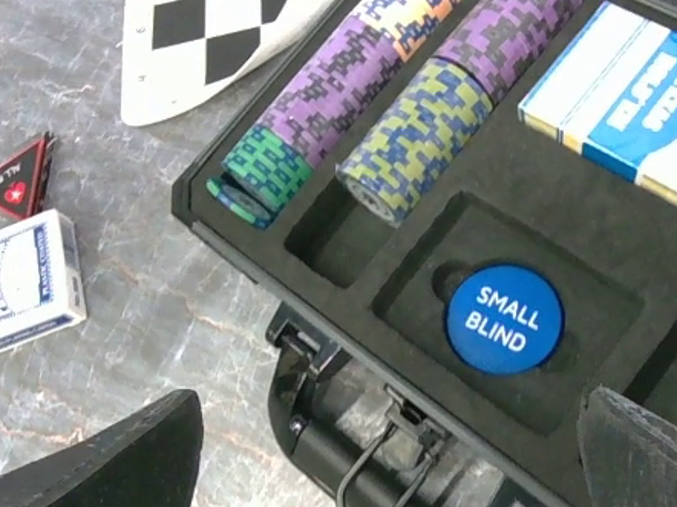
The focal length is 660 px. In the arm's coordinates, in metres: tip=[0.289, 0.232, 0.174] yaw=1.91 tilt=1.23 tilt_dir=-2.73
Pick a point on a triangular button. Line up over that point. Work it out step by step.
Triangular button: at (9, 187)
Spot straight below the gripper: (467, 480)
Error right in the picture ≈ -0.272 m
Error up in the picture ≈ 0.182 m
Picture right, in the arm's axes = (cos(yaw), sin(yaw)) = (cos(1.91), sin(1.91)) = (-0.333, 0.943)
Picture up, in the arm's axes = (-sin(yaw), cos(yaw)) = (-0.943, -0.333)
Move = error right * picture right + error up * picture up = -0.272 * (-0.333, 0.943) + 0.182 * (-0.943, -0.333) = (-0.081, -0.317) m
New position = tip + move = (0.289, 0.232) + (-0.081, -0.317) = (0.208, -0.085) m
Length of the move = sqrt((-0.081)^2 + (-0.317)^2) = 0.327 m
Lined up before the move (within 0.02 m)? 0.327 >= 0.02, so no
